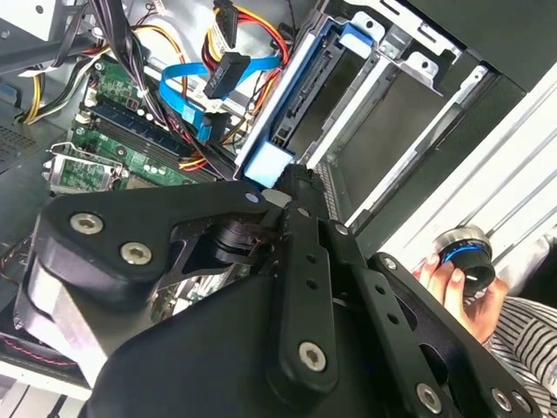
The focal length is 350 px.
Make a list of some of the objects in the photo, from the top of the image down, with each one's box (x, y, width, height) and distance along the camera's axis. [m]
- black cable bundle: [90, 0, 76, 125]; 0.239 m
- black cable connector: [216, 2, 22, 47]; 0.190 m
- black cable bundle: [50, 3, 39, 65]; 0.233 m
- blue drive bracket: [235, 21, 140, 166]; 0.209 m
- black cable connector: [270, 23, 26, 29]; 0.281 m
- black cable connector: [204, 52, 47, 47]; 0.161 m
- blue drive bracket: [159, 57, 121, 86]; 0.167 m
- green circuit board: [95, 59, 48, 52]; 0.323 m
- black cable bundle: [37, 59, 53, 58]; 0.325 m
- black cable connector: [203, 112, 28, 34]; 0.162 m
- green circuit board: [59, 125, 138, 67]; 0.370 m

